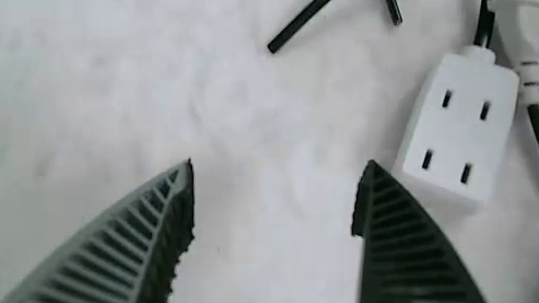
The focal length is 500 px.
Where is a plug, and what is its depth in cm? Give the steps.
Position in the image: (454, 143)
Opposite edges: (436, 202), (481, 47)
Size in pixels = √((481 − 436)² + (202 − 47)²) = 161 px
Actual size ≈ 5.0 cm
Depth = focal length × actual size ÷ size in pixels = 500 × 5.0 ÷ 161 = 15.5 cm
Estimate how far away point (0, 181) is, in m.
0.185
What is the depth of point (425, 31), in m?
0.169
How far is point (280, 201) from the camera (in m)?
0.165
